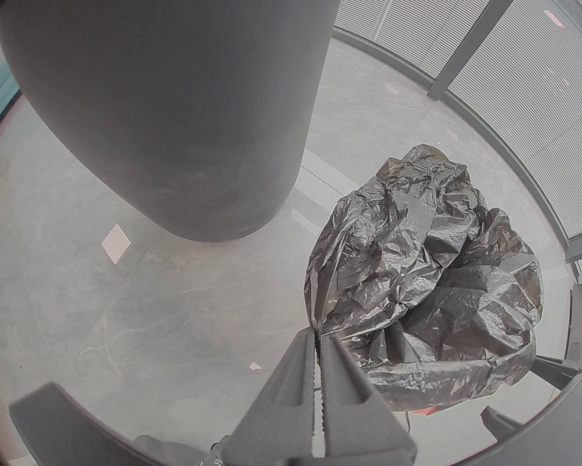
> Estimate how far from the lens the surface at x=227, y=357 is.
Estimated at 30.1 centimeters.
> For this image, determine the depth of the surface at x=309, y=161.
I'd say 44.6 centimeters.
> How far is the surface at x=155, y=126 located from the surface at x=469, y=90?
That's roughly 125.0 centimeters.
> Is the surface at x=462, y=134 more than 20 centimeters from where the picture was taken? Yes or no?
yes
